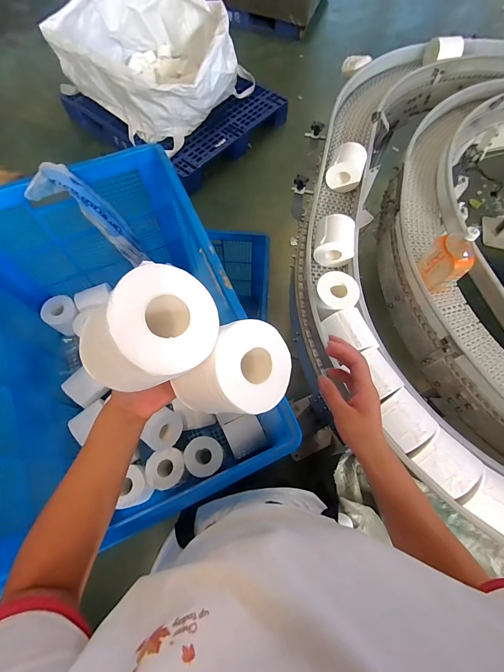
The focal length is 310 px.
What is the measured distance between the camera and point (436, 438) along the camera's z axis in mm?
651

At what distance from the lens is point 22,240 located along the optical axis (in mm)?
900

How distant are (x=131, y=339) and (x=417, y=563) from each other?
0.32m

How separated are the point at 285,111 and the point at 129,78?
116.1 centimetres

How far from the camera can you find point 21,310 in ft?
3.04

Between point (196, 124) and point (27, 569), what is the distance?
7.706 feet

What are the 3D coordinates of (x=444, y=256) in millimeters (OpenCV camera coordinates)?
(499, -205, 810)

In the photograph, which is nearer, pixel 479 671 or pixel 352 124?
pixel 479 671

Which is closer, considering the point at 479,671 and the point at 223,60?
the point at 479,671

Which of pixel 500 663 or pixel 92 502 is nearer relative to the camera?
pixel 500 663

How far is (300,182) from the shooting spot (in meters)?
0.96

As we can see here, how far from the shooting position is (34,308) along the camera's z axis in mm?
1003

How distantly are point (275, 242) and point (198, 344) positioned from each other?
184.9 cm

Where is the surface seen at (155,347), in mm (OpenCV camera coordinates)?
(-84, 10, 272)

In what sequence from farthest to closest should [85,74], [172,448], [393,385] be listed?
[85,74] > [172,448] > [393,385]

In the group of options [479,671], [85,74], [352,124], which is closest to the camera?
[479,671]

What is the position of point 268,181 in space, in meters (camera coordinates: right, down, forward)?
(0.130, -1.251, 2.525)

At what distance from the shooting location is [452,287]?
92.6 centimetres

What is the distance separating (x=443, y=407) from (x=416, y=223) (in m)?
0.59

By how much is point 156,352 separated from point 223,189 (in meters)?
2.28

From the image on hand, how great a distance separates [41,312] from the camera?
40.35 inches

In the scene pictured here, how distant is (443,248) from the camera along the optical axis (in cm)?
80.8

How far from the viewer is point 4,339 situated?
791 millimetres
